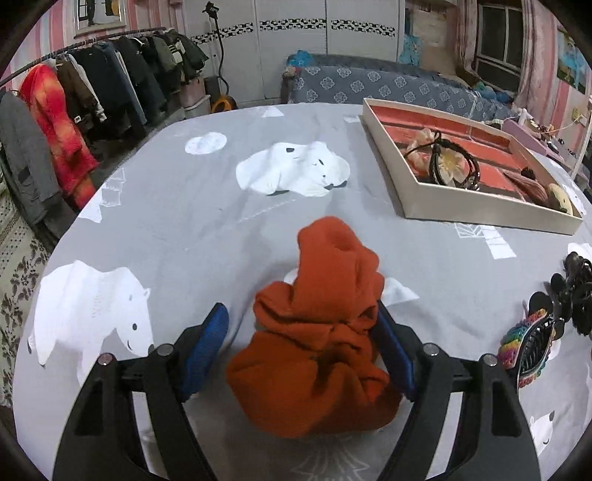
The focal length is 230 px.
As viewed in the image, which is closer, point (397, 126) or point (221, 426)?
point (221, 426)

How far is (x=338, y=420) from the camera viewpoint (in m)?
0.064

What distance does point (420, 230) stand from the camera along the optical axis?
0.513 ft

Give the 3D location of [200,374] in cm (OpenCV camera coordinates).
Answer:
(-3.7, 5.0, 7.1)

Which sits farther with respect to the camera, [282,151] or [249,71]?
[249,71]

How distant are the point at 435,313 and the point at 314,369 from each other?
85 millimetres

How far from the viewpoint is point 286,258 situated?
14.4 cm

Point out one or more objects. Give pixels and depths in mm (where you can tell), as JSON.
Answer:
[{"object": "tray", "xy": [481, 207], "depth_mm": 143}, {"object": "orange scrunchie", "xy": [326, 333], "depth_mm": 84}, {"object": "rainbow clip", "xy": [525, 348]}]

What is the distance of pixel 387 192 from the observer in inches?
7.28

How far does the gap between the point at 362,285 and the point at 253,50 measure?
11.214ft

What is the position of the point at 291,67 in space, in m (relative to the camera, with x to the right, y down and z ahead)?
(-0.047, -1.726, 1.763)

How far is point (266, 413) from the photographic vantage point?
6.4 centimetres

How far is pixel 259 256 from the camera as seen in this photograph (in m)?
0.146

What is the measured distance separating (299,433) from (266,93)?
3467 mm

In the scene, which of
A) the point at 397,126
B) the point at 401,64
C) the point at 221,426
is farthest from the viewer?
the point at 401,64

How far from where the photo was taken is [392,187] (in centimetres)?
19.0

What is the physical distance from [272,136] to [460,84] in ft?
10.085

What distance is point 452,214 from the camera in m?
0.155
